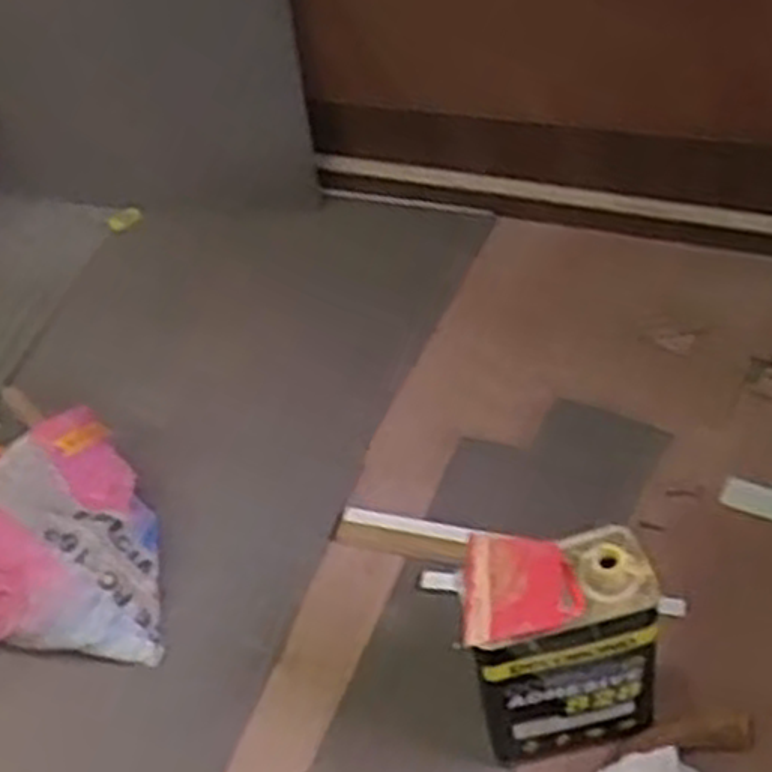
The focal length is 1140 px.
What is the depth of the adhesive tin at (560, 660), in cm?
107.2
